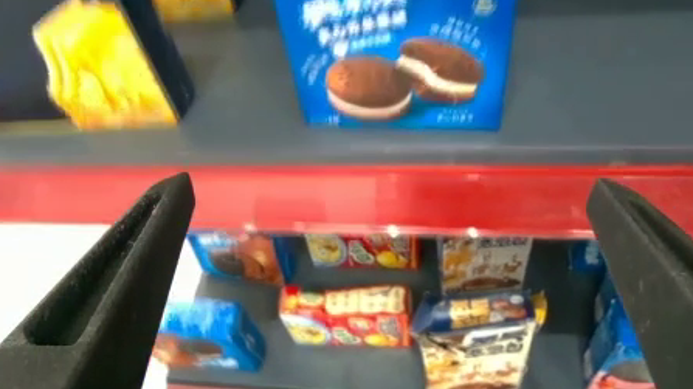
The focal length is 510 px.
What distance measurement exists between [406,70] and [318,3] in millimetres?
53

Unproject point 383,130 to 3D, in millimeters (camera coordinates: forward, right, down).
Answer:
(285, 21, -35)

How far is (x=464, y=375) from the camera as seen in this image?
52.5 centimetres

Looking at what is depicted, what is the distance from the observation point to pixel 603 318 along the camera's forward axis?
508 millimetres

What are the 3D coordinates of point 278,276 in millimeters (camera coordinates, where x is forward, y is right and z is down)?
(676, -90, 110)

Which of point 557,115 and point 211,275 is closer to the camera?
point 557,115

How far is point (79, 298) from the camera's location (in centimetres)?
8.6

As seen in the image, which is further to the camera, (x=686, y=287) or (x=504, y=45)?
(x=504, y=45)

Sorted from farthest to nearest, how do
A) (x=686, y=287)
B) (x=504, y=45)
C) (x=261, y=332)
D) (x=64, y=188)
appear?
1. (x=261, y=332)
2. (x=64, y=188)
3. (x=504, y=45)
4. (x=686, y=287)

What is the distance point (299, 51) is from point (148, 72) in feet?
0.30

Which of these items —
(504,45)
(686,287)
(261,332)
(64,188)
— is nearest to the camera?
(686,287)

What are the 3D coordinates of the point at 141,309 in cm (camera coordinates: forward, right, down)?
(9.4, -3.8, 2.2)

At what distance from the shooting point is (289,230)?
302 mm

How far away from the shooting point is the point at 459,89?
0.26 meters

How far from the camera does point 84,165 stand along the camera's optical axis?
30.5cm

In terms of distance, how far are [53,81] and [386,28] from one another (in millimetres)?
199

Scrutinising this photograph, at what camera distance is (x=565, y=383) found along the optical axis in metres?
0.56

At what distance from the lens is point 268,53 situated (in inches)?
13.77

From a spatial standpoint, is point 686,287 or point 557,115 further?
point 557,115

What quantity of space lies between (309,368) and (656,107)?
0.47 metres

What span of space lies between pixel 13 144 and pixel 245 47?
16.2 centimetres

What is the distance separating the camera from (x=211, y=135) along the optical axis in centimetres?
30.4

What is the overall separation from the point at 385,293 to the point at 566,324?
22.8 cm
